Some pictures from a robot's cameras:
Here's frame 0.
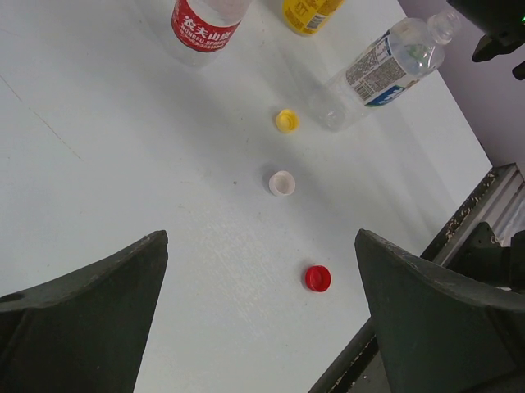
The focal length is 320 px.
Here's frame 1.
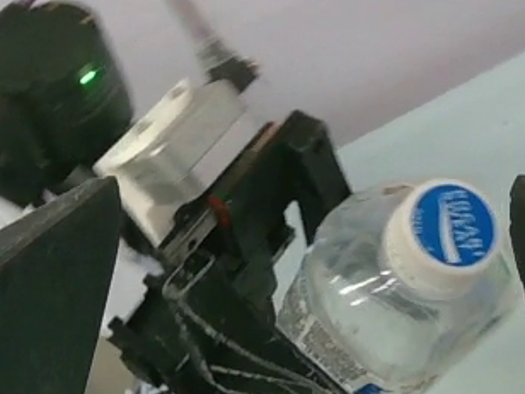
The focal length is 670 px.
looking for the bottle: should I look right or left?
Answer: right
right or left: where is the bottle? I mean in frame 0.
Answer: right
